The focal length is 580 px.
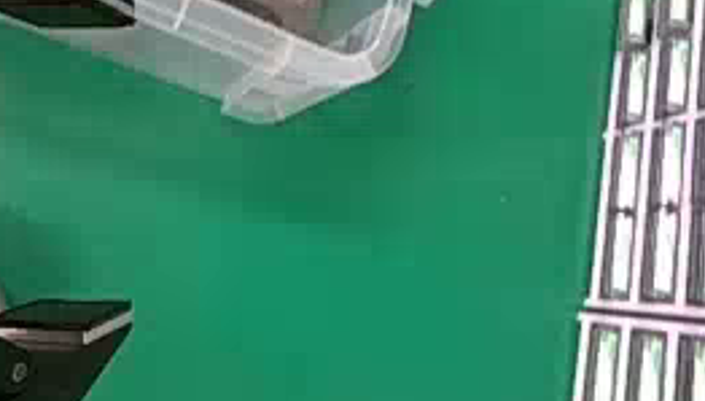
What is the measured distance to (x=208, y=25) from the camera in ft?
0.822

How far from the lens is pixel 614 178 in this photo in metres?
0.520

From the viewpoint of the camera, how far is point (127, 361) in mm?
356

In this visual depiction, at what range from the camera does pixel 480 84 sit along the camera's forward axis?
0.490 m

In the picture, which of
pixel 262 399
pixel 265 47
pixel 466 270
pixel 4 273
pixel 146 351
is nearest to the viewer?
pixel 265 47

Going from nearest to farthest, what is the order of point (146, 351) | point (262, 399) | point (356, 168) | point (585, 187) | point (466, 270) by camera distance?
point (146, 351), point (262, 399), point (356, 168), point (466, 270), point (585, 187)

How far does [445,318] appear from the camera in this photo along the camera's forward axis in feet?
1.491

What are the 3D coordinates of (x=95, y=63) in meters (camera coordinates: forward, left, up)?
(0.357, 0.156, 0.084)

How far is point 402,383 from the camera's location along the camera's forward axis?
1.423 ft

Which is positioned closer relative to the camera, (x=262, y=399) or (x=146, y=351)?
(x=146, y=351)

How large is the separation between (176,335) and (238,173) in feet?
0.355

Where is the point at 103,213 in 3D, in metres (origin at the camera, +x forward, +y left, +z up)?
(0.355, 0.147, -0.007)

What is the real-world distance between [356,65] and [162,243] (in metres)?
0.175

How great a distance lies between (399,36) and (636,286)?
31.8 centimetres

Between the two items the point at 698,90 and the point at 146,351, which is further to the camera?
the point at 698,90

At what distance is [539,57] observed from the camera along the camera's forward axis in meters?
0.522

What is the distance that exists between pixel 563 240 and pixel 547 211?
0.032m

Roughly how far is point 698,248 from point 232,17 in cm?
38.2

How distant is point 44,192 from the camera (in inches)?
13.45

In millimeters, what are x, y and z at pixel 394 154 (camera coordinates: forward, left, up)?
(446, -33, 36)

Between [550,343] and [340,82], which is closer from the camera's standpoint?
[340,82]

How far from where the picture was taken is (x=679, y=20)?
1.610 feet

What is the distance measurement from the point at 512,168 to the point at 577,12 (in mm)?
186
